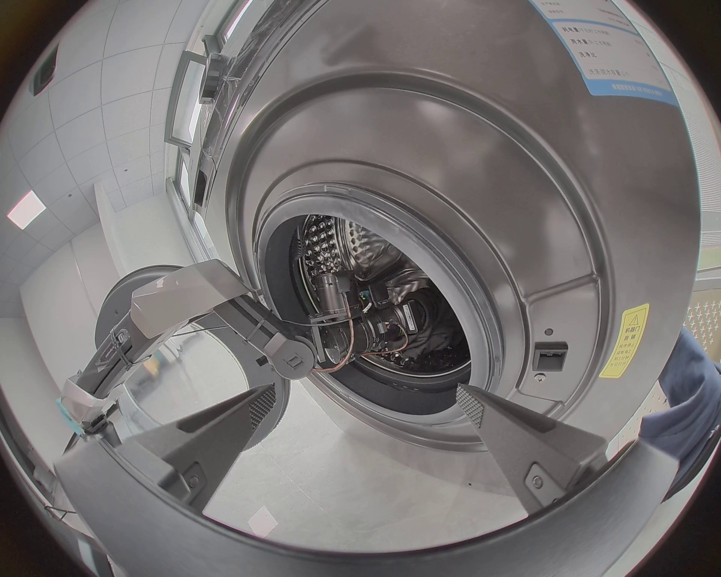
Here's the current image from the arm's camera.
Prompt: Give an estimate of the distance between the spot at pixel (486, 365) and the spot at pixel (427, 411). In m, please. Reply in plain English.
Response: Straight-line distance, the spot at pixel (486, 365) to the spot at pixel (427, 411): 0.137 m.

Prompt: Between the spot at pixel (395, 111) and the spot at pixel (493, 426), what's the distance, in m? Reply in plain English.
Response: A string stretched from the spot at pixel (395, 111) to the spot at pixel (493, 426) would measure 0.151 m.

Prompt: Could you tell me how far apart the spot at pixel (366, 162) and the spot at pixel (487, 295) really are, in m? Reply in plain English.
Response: The segment joining the spot at pixel (366, 162) and the spot at pixel (487, 295) has a length of 0.106 m.

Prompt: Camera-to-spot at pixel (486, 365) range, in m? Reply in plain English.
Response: The z-distance from the camera to the spot at pixel (486, 365) is 0.120 m.

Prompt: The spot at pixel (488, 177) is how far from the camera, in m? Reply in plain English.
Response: Seen from the camera, the spot at pixel (488, 177) lies at a depth of 0.071 m.

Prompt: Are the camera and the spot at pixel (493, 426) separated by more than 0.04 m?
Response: Yes.

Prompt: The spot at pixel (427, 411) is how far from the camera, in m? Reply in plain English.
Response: The camera is separated from the spot at pixel (427, 411) by 0.213 m.

